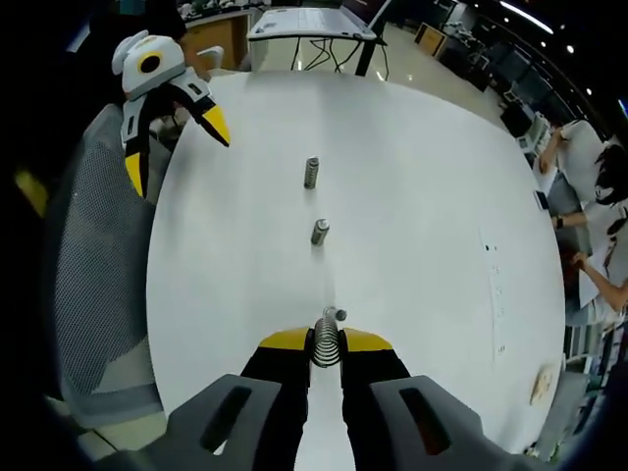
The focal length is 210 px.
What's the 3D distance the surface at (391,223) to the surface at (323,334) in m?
0.221 m.
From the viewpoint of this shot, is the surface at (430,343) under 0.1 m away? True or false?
False.
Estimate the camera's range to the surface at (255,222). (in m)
0.264 m.
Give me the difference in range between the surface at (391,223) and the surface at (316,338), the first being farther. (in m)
0.184 m.
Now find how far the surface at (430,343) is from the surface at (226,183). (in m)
0.379 m.
